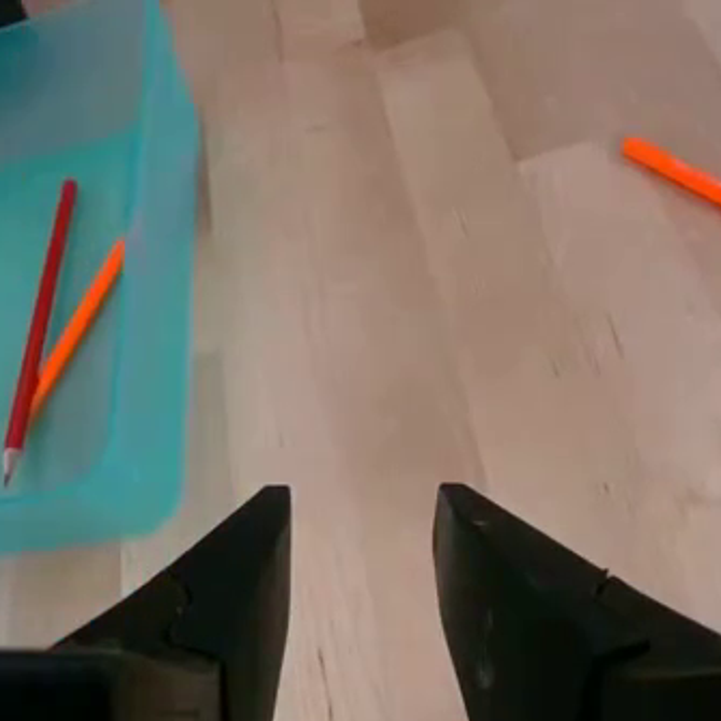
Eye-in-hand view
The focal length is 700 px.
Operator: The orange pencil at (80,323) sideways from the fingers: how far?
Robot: 11.3cm left, roughly.
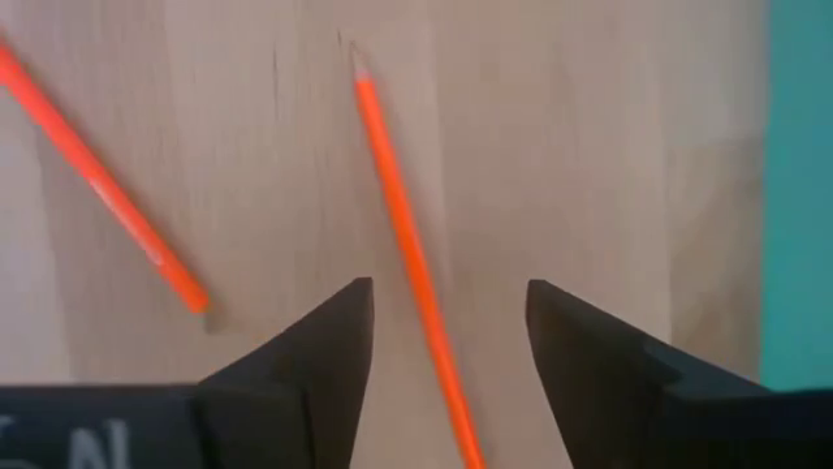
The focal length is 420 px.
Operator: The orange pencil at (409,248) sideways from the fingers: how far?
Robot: 1.3cm left, roughly.
